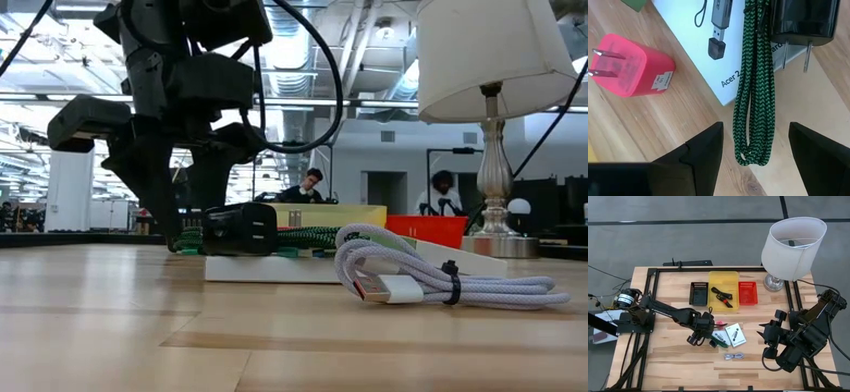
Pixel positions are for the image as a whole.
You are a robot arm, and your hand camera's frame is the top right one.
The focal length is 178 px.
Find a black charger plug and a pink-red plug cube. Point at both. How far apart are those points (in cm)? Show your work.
Black charger plug: pixel (805, 19), depth ≈ 8.4 cm
Pink-red plug cube: pixel (630, 64), depth ≈ 10.7 cm
Difference in the image plane ≈ 10.0 cm
Depth difference = 10.7 - 8.4 = 2.3 cm
Straight-line distance = √(difference in the image plane² + depth difference²) = √(10.0² + 2.3²) = 10.3 cm
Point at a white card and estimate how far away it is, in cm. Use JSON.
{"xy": [702, 60], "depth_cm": 12.3}
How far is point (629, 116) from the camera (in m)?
0.153
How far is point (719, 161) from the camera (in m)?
0.093
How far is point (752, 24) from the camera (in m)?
0.106
